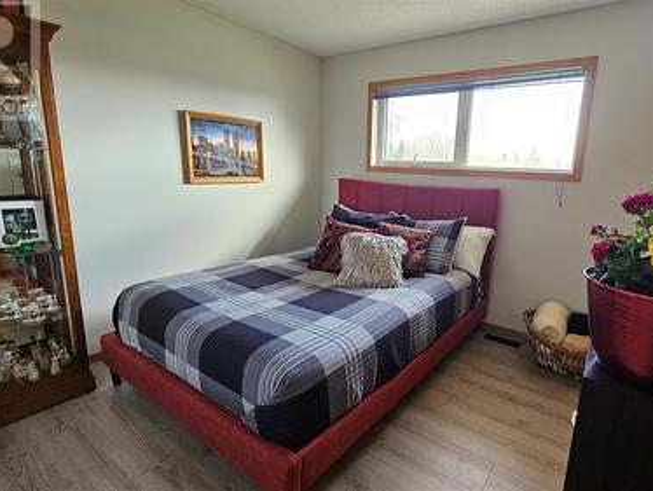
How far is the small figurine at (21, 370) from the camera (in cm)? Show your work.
Edge pixels: (22, 358), (22, 381)
Actual size ≈ 12.1 cm
Apparent size = 381 - 358 = 23 px
Focal length ≈ 360 px
Depth = focal length * actual size / apparent size = 360 * 12.1 / 23 = 189.4 cm
